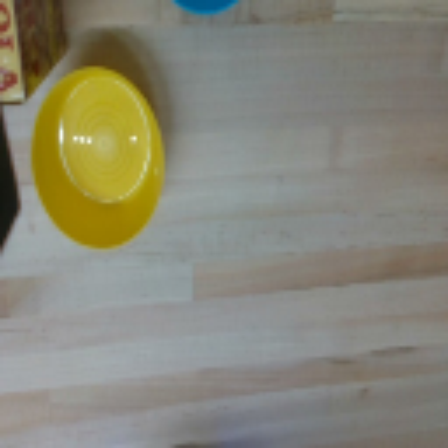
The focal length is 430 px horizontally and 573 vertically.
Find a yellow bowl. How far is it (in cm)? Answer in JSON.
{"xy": [103, 155], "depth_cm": 42.0}
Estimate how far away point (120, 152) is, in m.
0.421
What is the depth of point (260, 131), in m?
0.438
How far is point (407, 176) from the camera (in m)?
0.477
